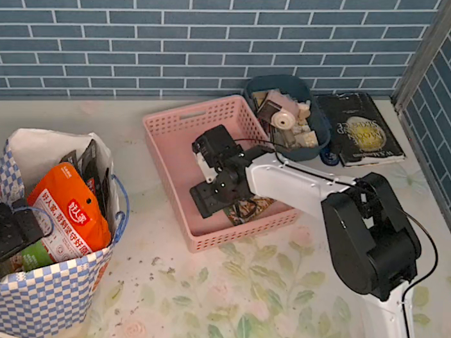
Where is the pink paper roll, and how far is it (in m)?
(283, 120), 1.106 m
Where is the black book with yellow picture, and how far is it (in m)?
(358, 134), 1.145 m
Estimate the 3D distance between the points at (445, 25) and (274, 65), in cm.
39.0
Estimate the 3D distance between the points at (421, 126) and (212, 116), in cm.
53.9
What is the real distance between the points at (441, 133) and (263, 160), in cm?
62.7
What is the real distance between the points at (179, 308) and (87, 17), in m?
0.660
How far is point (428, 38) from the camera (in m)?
1.115
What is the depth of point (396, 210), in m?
0.589
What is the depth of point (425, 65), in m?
1.164
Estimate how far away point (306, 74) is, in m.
1.223
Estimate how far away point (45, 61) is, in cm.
118.5
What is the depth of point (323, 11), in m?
1.081
